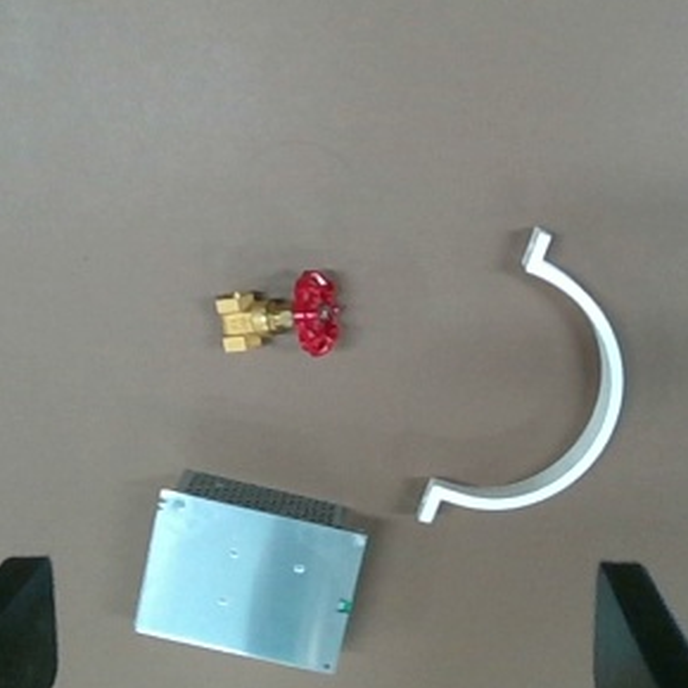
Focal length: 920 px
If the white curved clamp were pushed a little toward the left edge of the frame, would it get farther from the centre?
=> no
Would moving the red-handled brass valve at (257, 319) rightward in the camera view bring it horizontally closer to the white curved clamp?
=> yes
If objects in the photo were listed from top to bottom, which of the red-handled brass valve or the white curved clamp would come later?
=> the white curved clamp
